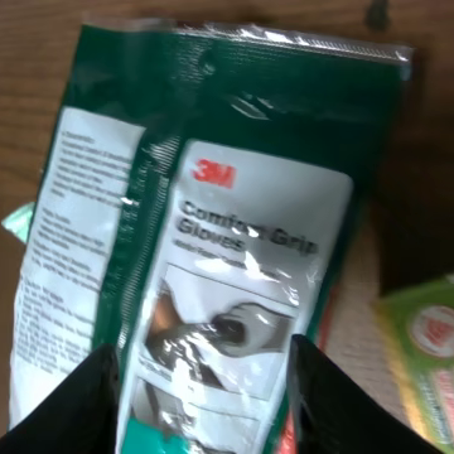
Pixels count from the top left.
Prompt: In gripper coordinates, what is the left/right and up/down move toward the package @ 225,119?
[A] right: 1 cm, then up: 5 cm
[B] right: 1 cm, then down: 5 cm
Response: A

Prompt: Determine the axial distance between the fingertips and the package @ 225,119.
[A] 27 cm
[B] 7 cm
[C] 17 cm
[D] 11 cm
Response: B

